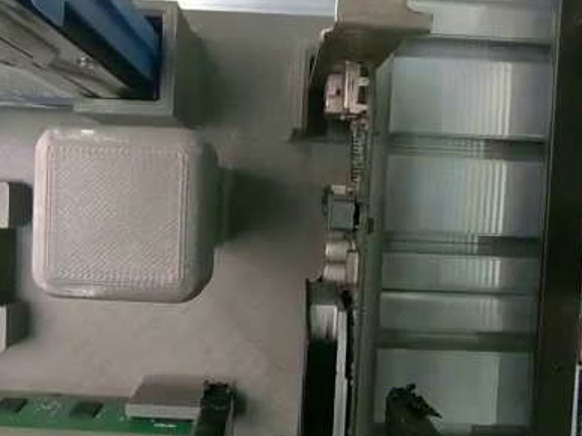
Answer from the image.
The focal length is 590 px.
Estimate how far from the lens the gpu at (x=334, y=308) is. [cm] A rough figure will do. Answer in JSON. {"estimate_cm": 17}
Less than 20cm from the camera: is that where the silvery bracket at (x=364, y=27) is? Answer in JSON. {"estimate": true}
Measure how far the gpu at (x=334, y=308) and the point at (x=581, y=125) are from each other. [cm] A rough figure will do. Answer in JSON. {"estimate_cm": 13}
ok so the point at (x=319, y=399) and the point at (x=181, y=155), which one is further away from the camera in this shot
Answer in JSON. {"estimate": "point at (x=319, y=399)"}
